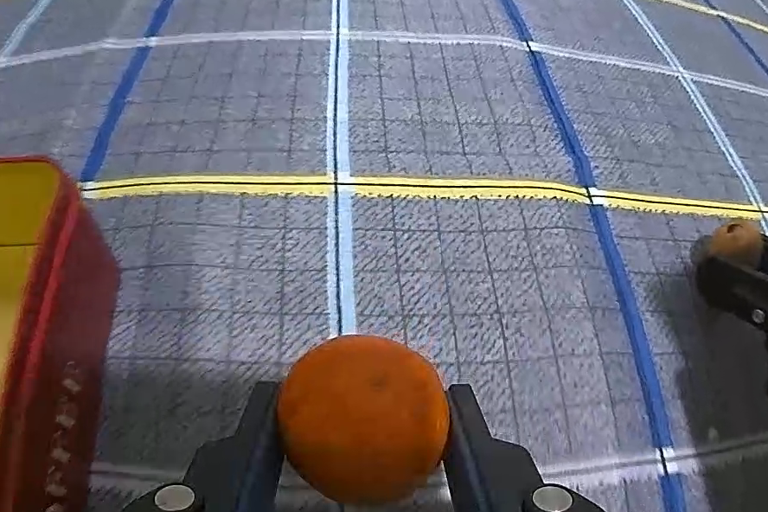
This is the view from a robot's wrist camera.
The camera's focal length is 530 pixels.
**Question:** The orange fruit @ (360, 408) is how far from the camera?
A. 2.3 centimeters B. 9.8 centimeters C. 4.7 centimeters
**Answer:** B

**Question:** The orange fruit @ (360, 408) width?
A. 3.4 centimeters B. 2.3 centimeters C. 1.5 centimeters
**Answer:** A

